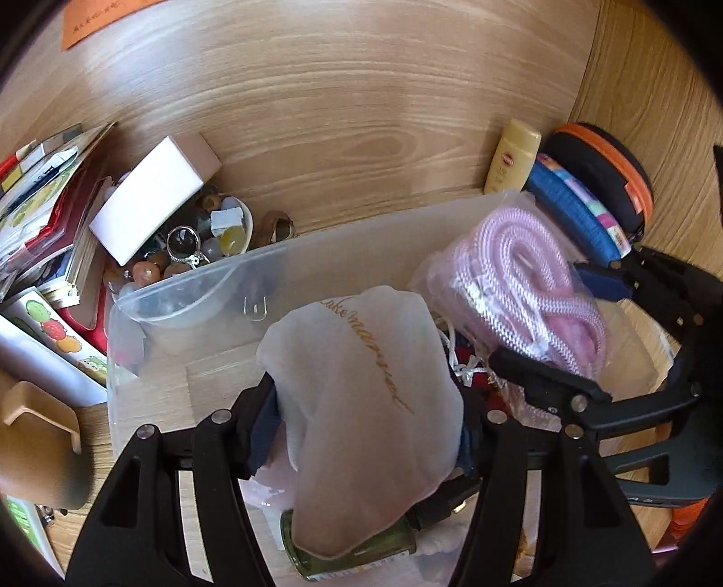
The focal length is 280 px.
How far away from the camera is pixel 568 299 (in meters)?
0.108

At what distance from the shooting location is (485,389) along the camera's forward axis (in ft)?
0.418

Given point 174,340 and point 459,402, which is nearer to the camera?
point 459,402

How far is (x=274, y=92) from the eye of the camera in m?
0.148

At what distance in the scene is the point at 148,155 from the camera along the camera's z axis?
0.298ft

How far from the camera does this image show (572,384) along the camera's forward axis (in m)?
0.079

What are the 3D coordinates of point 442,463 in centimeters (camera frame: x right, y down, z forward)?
(2.3, 4.9, 6.6)

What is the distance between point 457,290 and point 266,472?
0.352 ft

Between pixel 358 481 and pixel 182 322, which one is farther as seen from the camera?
pixel 182 322

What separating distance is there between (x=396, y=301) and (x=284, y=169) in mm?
156

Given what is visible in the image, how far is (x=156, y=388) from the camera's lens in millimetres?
142

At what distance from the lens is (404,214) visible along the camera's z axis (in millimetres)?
139

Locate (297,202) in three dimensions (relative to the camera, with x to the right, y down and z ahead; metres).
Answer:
(-0.055, -0.077, 0.227)

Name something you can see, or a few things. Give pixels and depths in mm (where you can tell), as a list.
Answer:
- beige cloth pouch [362,398]: 79 mm
- green bottle [353,553]
- white box [154,194]: 103 mm
- clear plastic bin [199,289]

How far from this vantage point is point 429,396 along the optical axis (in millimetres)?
82

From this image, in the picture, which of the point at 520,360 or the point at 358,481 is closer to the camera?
the point at 358,481

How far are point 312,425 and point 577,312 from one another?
0.421 feet

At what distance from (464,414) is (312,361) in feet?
0.174
